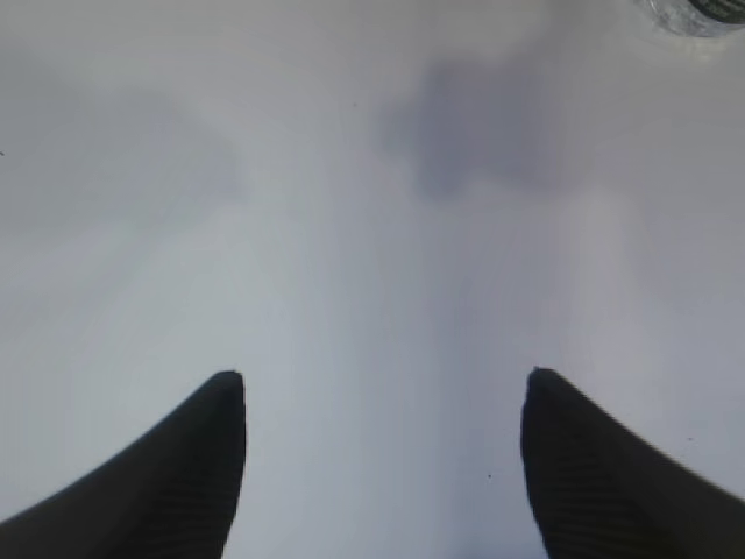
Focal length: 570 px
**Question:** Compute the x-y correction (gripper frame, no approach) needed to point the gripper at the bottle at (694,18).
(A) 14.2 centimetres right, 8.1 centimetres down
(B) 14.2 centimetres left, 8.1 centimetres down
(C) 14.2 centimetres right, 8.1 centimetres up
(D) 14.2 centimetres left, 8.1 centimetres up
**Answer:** C

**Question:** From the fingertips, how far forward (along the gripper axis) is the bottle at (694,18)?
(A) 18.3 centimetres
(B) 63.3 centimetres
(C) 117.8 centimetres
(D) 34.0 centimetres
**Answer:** A

